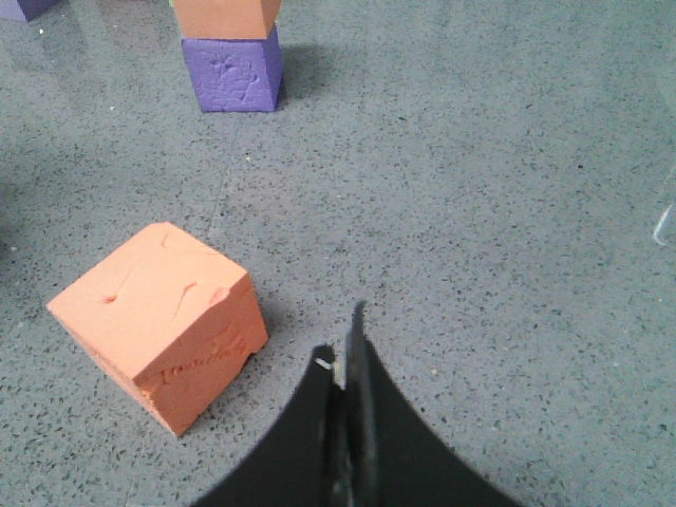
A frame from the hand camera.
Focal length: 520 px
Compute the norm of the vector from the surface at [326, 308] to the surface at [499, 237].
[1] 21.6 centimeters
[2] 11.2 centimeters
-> 2
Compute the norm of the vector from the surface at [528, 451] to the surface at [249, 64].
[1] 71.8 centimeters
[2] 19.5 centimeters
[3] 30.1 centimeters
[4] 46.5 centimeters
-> 3
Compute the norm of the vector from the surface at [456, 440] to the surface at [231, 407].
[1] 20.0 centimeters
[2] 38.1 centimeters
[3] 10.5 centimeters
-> 3
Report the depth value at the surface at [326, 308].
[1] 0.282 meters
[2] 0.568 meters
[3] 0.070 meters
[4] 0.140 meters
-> 1
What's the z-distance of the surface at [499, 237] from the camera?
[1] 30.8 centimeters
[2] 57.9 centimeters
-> 1
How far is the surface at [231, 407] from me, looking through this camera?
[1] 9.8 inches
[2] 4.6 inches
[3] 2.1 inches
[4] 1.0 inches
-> 1
